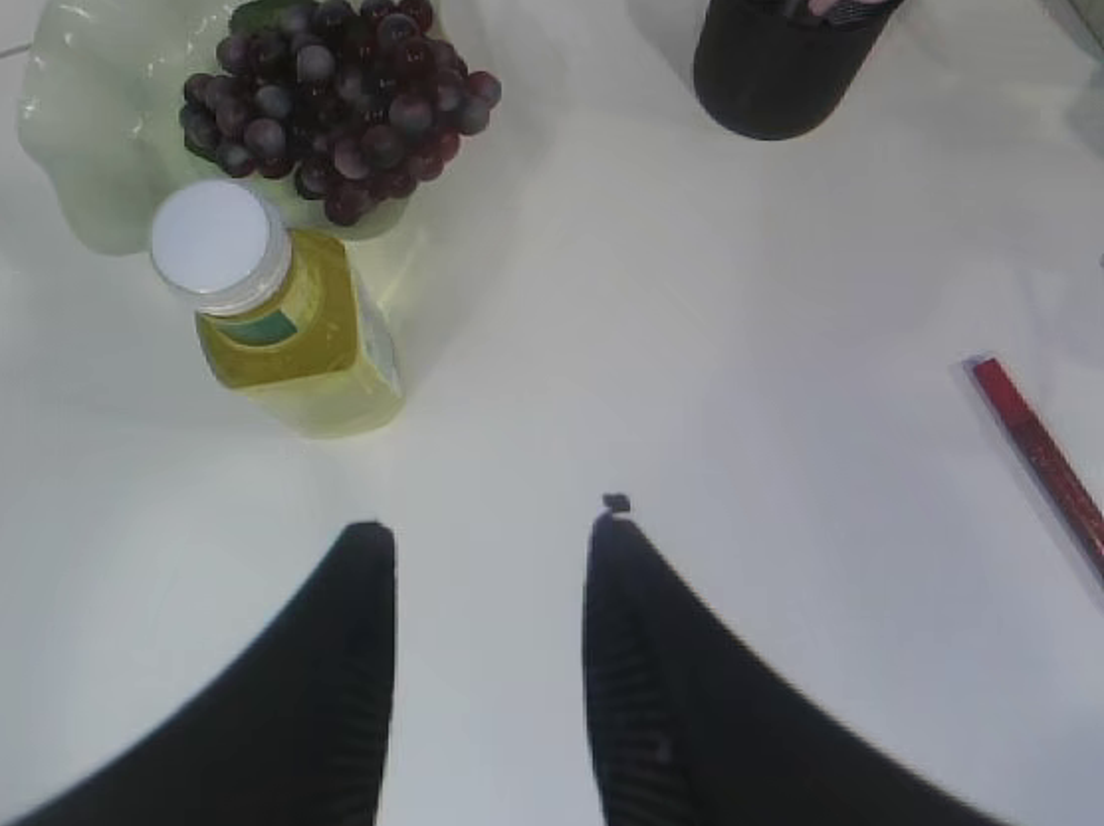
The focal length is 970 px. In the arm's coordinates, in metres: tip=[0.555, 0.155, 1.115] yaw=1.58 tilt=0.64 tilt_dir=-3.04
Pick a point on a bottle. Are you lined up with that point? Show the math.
Bottle: pixel (292, 333)
Going straight down, the gripper lands at: (531, 607)
Offset right in the image ≈ -0.083 m
Offset up in the image ≈ 0.094 m
Image right, in the arm's axes = (cos(yaw), sin(yaw)) = (cos(1.58), sin(1.58)) = (-0.009, 1.000)
Image up, in the arm's axes = (-sin(yaw), cos(yaw)) = (-1.000, -0.009)
Move = offset right × image right + offset up × image up = -0.083 × (-0.009, 1.000) + 0.094 × (-1.000, -0.009) = (-0.093, -0.084) m
Target = tip + move = (0.555, 0.155) + (-0.093, -0.084) = (0.462, 0.071) m
Distance to move = √((-0.093)² + (-0.084)²) = 0.125 m
Lined up (within 0.02 m)? 0.125 ≥ 0.02, so no
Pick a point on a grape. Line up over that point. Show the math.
Grape: pixel (415, 6)
Going straight down, the gripper lands at: (531, 607)
Offset right in the image ≈ -0.051 m
Offset up in the image ≈ 0.272 m
Image right, in the arm's axes = (cos(yaw), sin(yaw)) = (cos(1.58), sin(1.58)) = (-0.009, 1.000)
Image up, in the arm's axes = (-sin(yaw), cos(yaw)) = (-1.000, -0.009)
Move = offset right × image right + offset up × image up = -0.051 × (-0.009, 1.000) + 0.272 × (-1.000, -0.009) = (-0.272, -0.053) m
Target = tip + move = (0.555, 0.155) + (-0.272, -0.053) = (0.283, 0.102) m
Distance to move = √((-0.272)² + (-0.053)²) = 0.277 m
Already lined up (within 0.02 m)? 0.277 ≥ 0.02, so no
